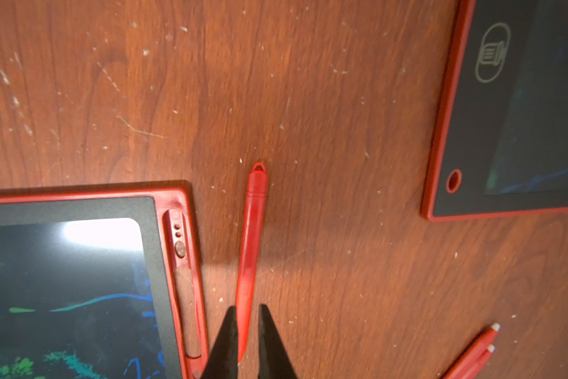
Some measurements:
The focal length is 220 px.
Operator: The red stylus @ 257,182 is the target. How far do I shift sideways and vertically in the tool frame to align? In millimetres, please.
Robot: 1 millimetre to the right / 47 millimetres up.
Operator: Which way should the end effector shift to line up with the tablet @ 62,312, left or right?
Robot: Left.
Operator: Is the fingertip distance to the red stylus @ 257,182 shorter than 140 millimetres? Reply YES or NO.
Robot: YES.
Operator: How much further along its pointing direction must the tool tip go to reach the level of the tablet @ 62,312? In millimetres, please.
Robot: 13 millimetres.
